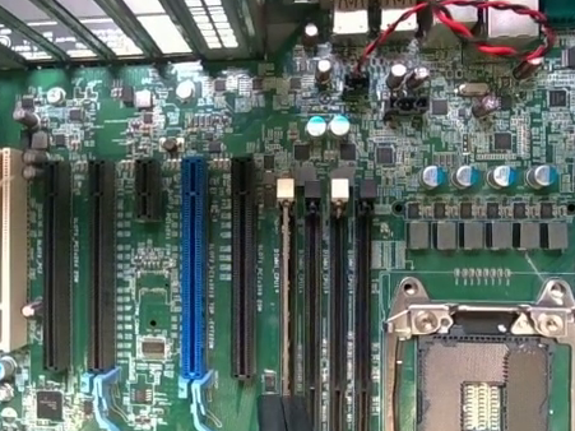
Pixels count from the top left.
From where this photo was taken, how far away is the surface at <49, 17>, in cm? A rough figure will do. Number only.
17
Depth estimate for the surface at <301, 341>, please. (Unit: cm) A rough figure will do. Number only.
21
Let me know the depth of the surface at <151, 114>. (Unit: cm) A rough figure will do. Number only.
21
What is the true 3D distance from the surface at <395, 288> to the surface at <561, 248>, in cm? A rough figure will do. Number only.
6
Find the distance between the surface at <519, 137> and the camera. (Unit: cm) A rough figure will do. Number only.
21
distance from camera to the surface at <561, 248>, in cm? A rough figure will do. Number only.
20
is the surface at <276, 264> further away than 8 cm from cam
Yep.
